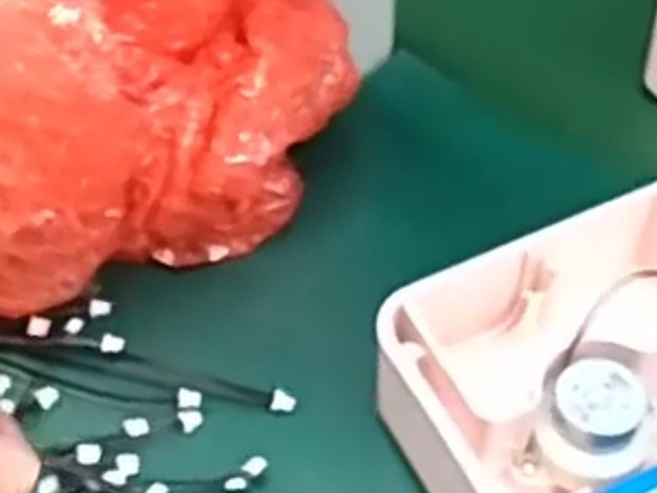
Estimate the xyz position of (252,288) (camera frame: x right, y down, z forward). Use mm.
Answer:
(-25, 14, 416)

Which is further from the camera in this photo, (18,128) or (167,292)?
(167,292)

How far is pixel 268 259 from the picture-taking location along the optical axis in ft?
1.387

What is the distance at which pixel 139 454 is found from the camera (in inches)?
14.67

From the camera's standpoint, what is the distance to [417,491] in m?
0.366

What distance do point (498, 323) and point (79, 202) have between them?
128mm

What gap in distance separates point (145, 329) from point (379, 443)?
0.084 m

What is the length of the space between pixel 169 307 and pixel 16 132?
84 mm

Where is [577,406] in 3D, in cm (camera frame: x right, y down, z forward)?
(6.6, 4.2, 33.8)

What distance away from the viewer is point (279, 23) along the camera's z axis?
407 millimetres

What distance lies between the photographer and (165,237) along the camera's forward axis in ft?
1.329

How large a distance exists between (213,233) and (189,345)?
41 millimetres

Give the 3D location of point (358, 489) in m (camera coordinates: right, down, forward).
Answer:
(0.008, 0.070, 0.367)

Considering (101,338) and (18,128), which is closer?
(18,128)

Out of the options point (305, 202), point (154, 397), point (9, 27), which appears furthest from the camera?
point (305, 202)

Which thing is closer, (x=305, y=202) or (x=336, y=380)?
(x=336, y=380)

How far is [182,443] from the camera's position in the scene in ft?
1.234

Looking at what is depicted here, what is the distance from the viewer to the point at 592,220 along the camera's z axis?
0.379 metres

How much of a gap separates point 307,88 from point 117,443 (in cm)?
12.4

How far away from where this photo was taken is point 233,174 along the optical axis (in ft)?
1.317

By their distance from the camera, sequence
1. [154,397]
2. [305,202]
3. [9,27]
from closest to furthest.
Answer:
1. [9,27]
2. [154,397]
3. [305,202]

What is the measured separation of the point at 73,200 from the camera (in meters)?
0.367

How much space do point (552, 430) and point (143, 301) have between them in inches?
5.52
